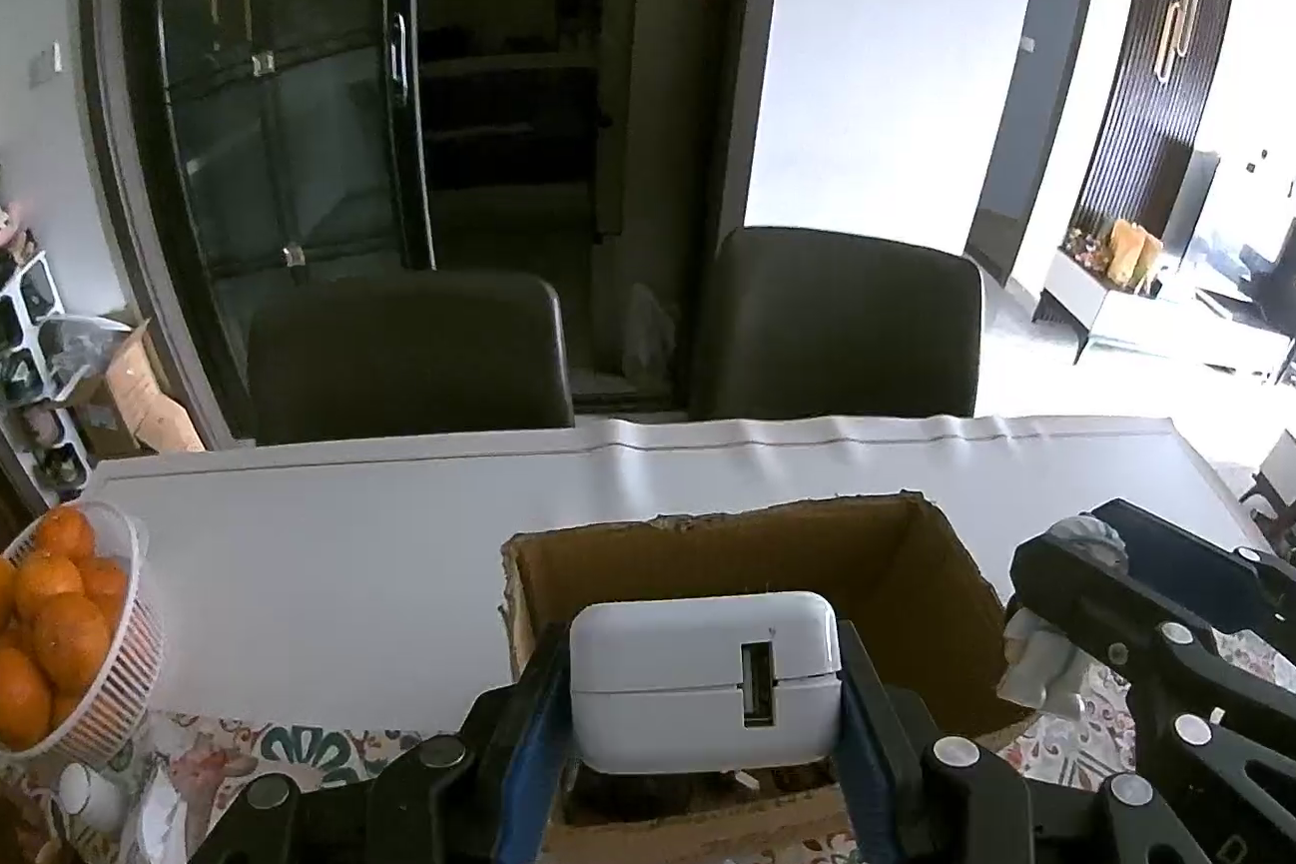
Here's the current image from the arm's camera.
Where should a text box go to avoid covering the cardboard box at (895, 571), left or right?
left

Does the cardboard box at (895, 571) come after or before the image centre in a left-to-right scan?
after

